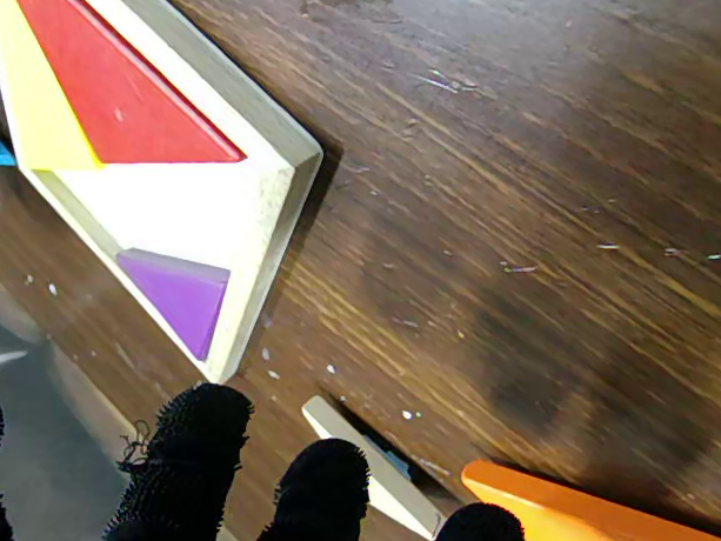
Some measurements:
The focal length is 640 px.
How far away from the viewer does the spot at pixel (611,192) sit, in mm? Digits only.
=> 127
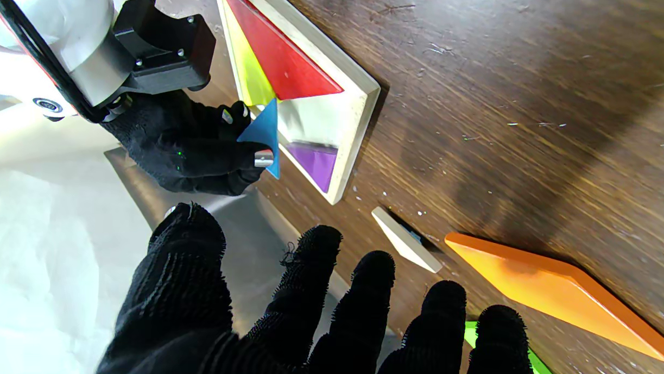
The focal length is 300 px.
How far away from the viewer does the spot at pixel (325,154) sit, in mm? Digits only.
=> 250
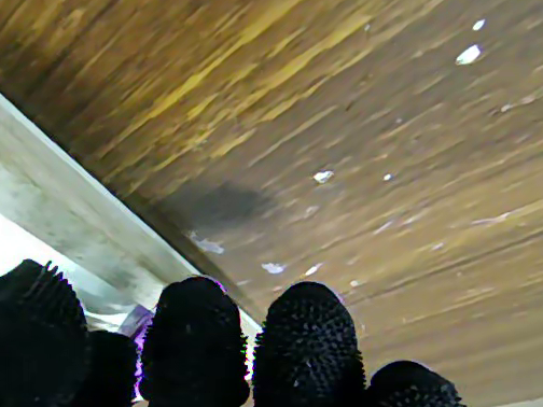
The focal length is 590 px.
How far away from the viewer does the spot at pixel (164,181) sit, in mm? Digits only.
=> 108
